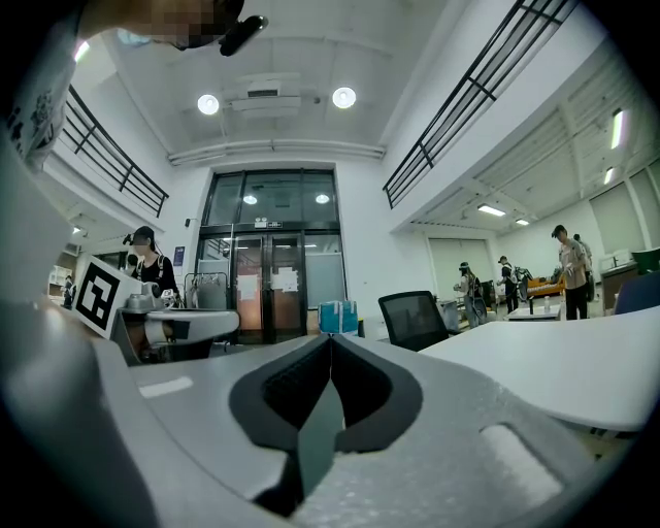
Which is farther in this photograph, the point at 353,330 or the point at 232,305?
the point at 232,305

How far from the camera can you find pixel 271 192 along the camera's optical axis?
12.200ft

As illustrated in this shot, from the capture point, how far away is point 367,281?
10.577 feet

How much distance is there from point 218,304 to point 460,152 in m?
4.97

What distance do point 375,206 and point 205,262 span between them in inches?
168.59

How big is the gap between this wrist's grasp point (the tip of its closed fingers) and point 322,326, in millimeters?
2114

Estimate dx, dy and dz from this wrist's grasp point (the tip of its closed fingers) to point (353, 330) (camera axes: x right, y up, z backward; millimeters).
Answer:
(336, -942, -1942)

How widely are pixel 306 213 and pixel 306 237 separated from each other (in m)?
0.62

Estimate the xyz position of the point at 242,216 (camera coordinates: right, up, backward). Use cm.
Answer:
(-212.0, 105.4, -346.8)

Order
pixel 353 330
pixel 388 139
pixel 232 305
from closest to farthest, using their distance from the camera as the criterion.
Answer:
pixel 353 330 → pixel 232 305 → pixel 388 139

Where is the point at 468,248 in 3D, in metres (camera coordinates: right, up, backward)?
(4.468, 0.356, -4.036)

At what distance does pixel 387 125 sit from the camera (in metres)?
3.01

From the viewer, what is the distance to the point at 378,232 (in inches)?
138.63

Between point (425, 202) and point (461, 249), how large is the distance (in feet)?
9.88

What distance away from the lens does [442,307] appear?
2.81 metres

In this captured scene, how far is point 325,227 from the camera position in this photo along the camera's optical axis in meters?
3.60

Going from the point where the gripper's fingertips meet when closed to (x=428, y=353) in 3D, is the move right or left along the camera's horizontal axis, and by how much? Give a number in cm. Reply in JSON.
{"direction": "right", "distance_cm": 39.0}

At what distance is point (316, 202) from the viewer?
12.524 ft

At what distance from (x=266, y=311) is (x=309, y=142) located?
411.3 centimetres

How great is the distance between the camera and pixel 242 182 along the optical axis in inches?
141.75

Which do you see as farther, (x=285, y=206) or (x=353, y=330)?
(x=285, y=206)

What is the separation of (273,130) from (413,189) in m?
3.81

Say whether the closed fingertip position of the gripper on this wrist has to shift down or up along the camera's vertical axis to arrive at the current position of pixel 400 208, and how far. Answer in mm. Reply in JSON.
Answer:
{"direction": "up", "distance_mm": 1112}

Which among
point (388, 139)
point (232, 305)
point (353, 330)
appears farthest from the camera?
point (388, 139)

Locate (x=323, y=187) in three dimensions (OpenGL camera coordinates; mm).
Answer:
(-168, 1929, -3964)

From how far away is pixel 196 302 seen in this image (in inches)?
102.11

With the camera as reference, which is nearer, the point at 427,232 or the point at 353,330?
the point at 353,330
